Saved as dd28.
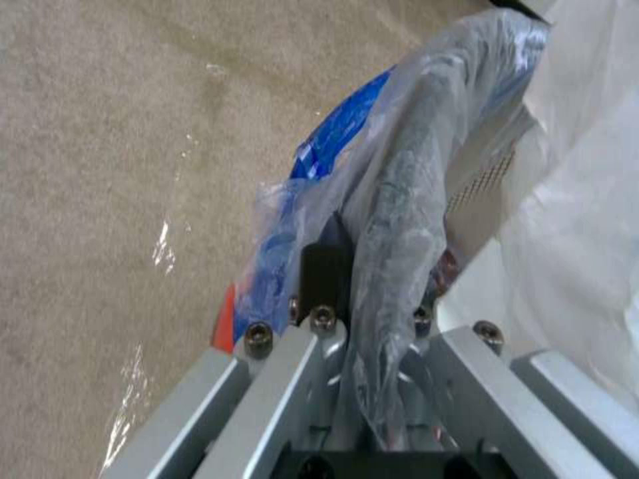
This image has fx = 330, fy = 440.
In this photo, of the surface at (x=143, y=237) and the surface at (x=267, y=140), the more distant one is the surface at (x=267, y=140).
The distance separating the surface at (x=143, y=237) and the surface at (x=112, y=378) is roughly 15.5cm.
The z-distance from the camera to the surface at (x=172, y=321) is 47.4cm.
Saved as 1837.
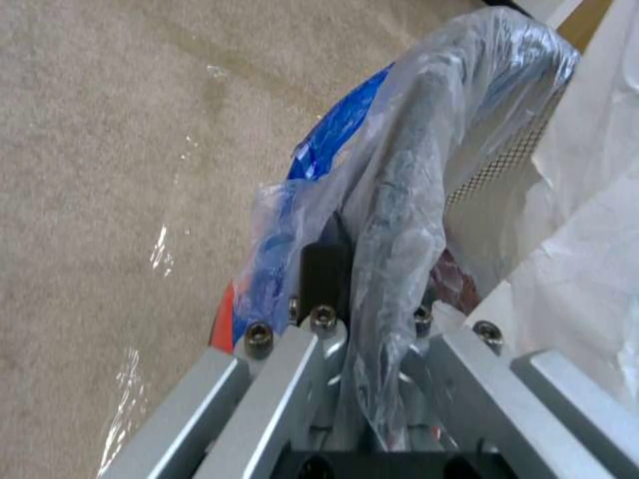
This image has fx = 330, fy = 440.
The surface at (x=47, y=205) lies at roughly 45.0cm from the camera.
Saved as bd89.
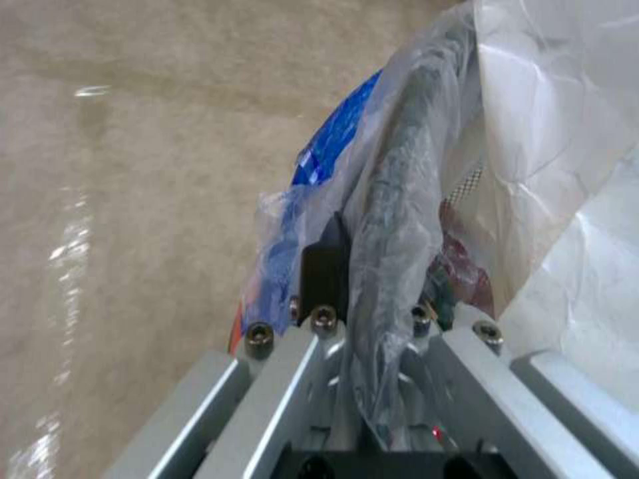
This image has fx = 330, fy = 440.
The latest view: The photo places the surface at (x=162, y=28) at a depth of 68.7cm.
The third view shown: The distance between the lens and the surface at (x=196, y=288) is 51.2cm.
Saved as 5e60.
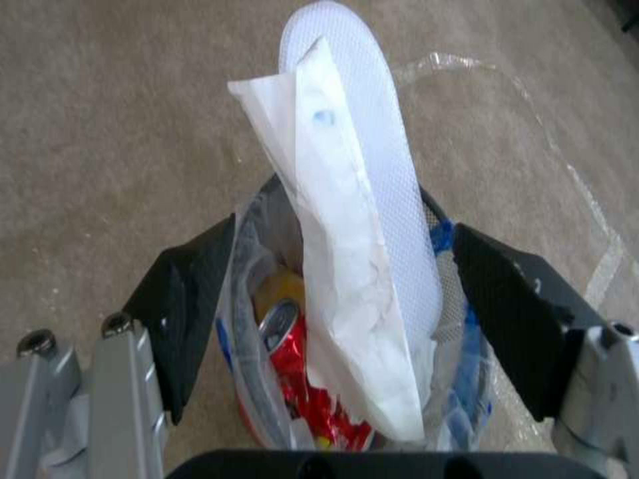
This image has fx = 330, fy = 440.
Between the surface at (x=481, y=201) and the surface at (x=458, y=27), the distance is 48.8cm.
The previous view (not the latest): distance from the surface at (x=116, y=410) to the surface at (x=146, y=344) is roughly 6.9cm
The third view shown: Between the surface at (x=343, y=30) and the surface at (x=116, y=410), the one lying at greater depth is the surface at (x=343, y=30).
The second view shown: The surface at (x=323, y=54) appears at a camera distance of 80.9cm.
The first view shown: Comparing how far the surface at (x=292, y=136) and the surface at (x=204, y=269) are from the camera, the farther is the surface at (x=292, y=136).
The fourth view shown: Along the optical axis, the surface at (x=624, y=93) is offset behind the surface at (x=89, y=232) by 78.0cm.
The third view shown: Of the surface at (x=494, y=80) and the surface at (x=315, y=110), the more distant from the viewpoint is the surface at (x=315, y=110).
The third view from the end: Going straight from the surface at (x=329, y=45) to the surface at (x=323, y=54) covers 3.3cm.
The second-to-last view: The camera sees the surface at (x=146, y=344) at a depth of 45.6cm.
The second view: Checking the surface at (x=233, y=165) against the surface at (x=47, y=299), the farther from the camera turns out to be the surface at (x=233, y=165).
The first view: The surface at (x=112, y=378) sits 43.0cm from the camera.
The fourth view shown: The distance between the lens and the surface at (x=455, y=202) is 77.5cm.
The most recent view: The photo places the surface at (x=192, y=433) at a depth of 45.2cm.
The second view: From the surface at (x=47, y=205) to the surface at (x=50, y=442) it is 23.3cm.
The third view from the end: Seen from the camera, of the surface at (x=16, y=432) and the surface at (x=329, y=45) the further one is the surface at (x=329, y=45).
